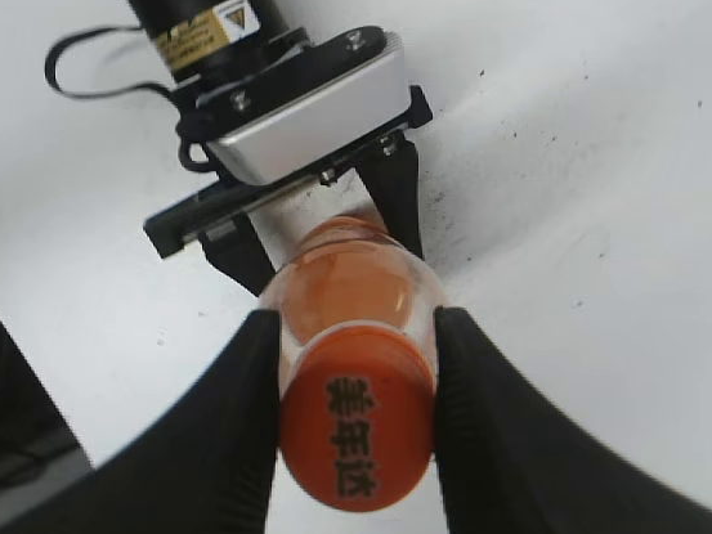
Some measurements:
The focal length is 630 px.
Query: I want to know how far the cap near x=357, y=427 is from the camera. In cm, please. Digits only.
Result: 10.5
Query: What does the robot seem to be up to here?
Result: It seems to be gripping the bottle's cap, perhaps to unscrew it or take the bottle from the other gripper.
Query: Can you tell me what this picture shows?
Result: Over a white surface, a black and silver robot gripper holds a clear bottle of orange liquid, while two dark fingers in the foreground sit on either side of its orange cap with Chinese characters on it.
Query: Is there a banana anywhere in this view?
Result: No, there is no banana in view.
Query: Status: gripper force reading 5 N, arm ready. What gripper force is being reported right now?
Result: The reported gripper force is 5 N.
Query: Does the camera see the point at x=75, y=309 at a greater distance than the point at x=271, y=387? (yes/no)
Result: Yes
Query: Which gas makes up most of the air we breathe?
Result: Nitrogen
